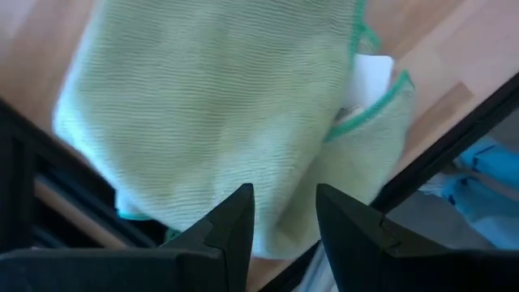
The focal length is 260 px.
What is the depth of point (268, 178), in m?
0.14
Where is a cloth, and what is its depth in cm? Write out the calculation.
Position in the image: (204, 92)
Endpoints: (54, 129), (405, 129)
Size in pixels = 405 − 54 = 351 px
Real size ≈ 21.2 cm
Depth = focal length × real size ÷ size in pixels = 260 × 21.2 ÷ 351 = 15.7 cm
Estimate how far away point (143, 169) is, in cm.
14.8
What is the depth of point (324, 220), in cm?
9.4
